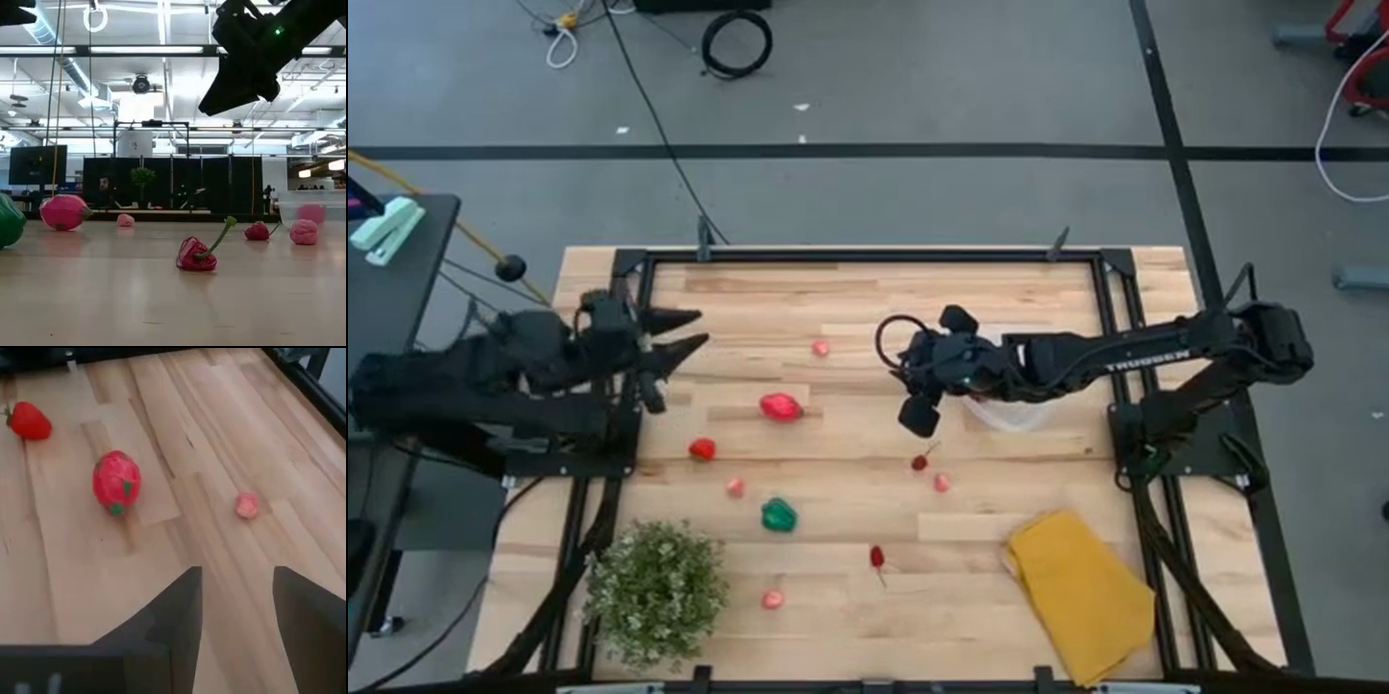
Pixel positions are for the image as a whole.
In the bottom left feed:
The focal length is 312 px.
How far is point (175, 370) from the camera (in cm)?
47.7
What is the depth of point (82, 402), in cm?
41.4
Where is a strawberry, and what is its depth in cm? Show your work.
Pixel: (30, 421)
Edges: (18, 435), (41, 411)
Size in the image = √((41 − 18)² + (435 − 411)²) = 33 px
Real size ≈ 3.8 cm
Distance from the camera = focal length × real size / size in the image = 312 × 3.8 / 33 = 35.9 cm
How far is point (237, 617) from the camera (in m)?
0.274
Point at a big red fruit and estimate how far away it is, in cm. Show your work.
Pixel: (116, 481)
Edges: (98, 463), (135, 500)
Size in the image = √((135 − 98)² + (500 − 463)²) = 52 px
Real size ≈ 4.9 cm
Distance from the camera = focal length × real size / size in the image = 312 × 4.9 / 52 = 29.4 cm
